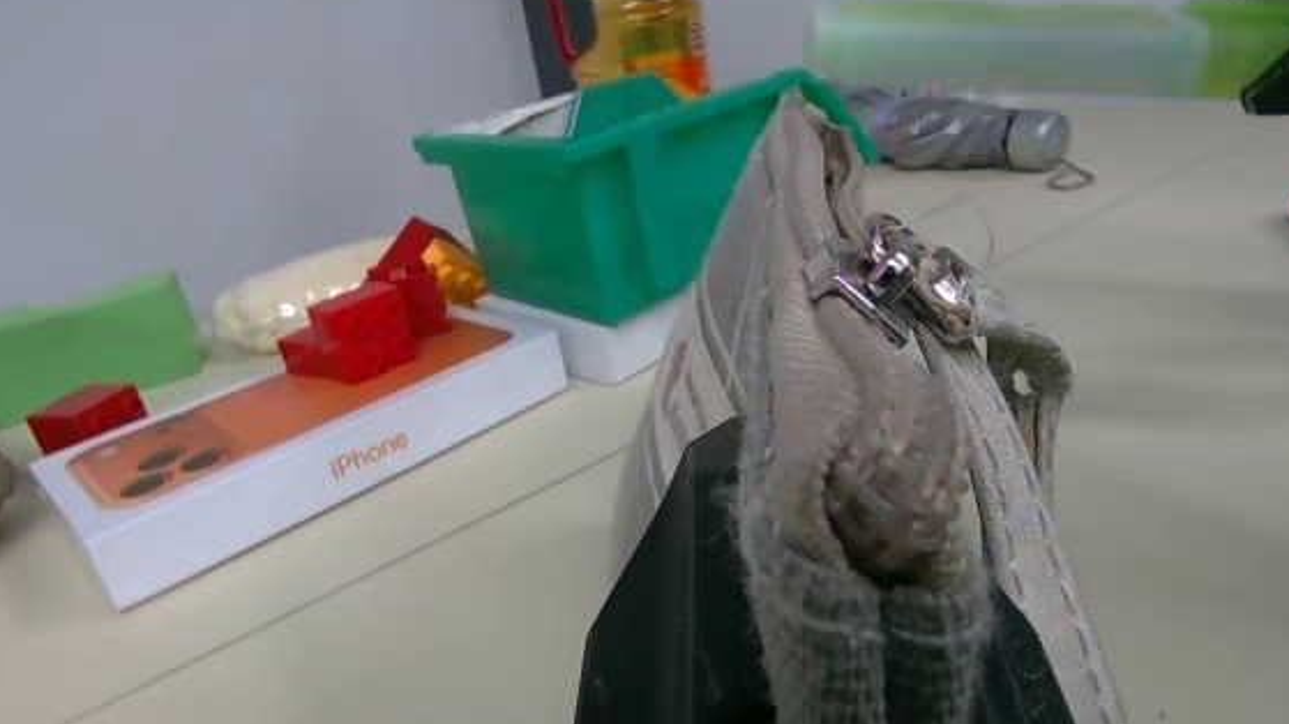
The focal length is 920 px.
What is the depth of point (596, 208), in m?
0.348
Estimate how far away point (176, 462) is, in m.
0.312
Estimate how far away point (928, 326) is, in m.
0.088
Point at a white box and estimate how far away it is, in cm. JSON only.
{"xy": [146, 547], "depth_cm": 28.2}
